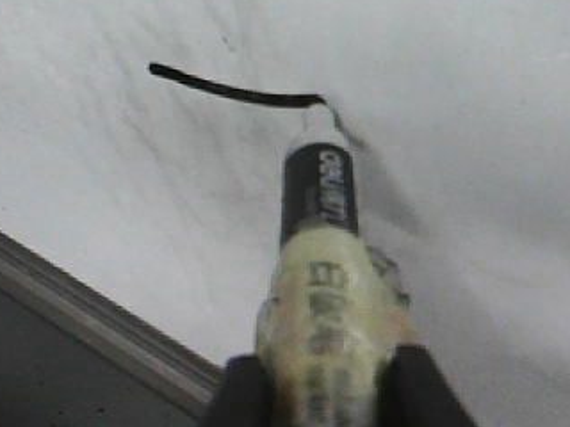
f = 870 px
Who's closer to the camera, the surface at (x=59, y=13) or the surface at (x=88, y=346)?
the surface at (x=59, y=13)

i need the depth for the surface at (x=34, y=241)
268 mm

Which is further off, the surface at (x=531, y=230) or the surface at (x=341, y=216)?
the surface at (x=531, y=230)

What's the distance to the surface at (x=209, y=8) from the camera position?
194 mm

